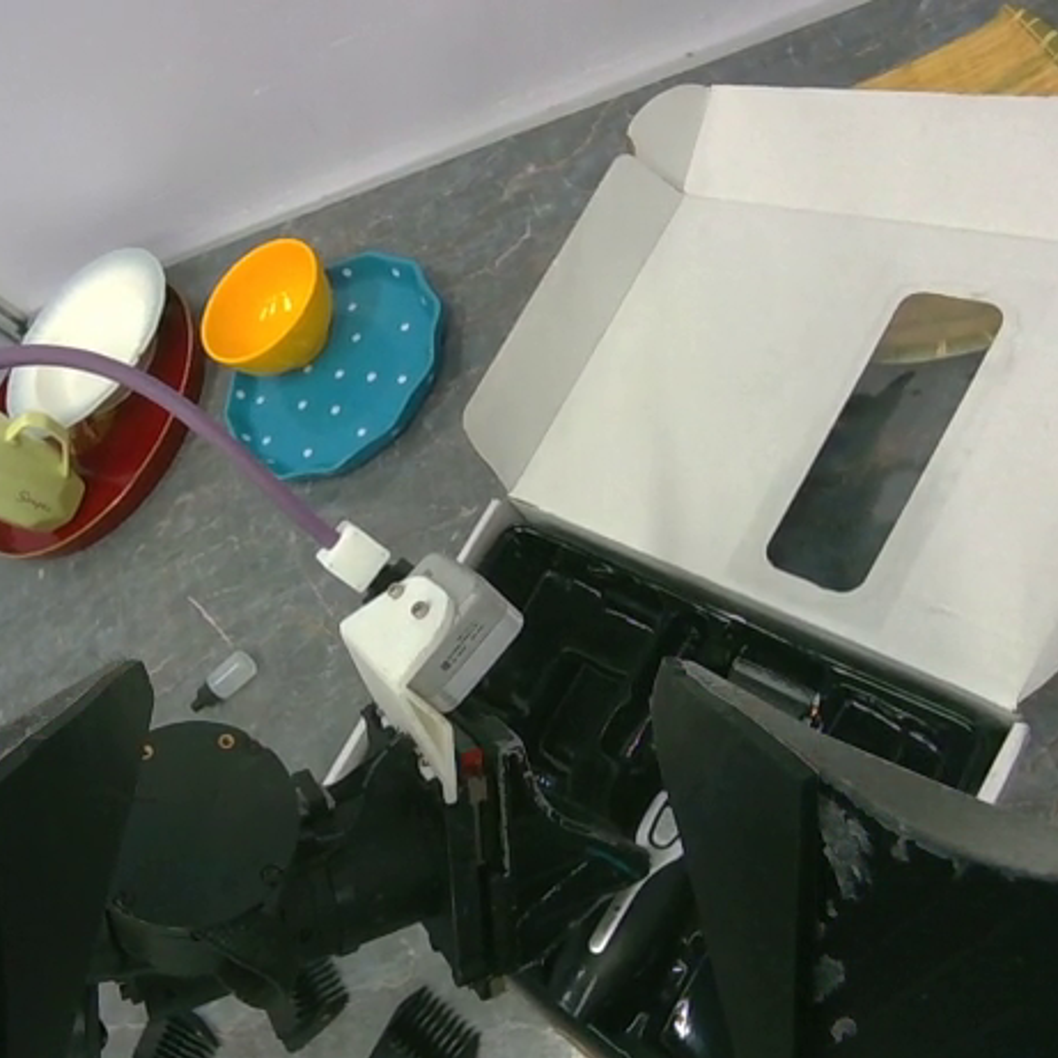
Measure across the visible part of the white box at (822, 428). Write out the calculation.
Actual size ~ 26.5 cm
Endpoints: (744, 608), (966, 97)
Apparent size = sqrt((966 - 744)**2 + (608 - 97)**2) = 557 px
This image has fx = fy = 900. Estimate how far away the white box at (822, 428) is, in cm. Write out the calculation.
Distance = focal length * actual size / apparent size = 900 * 26.5 / 557 = 42.8 cm
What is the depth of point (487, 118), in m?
0.731
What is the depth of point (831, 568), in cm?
40.9
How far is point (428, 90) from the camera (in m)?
0.724
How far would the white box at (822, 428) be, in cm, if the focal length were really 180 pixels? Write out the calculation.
Distance = focal length * actual size / apparent size = 180 * 26.5 / 557 = 8.6 cm
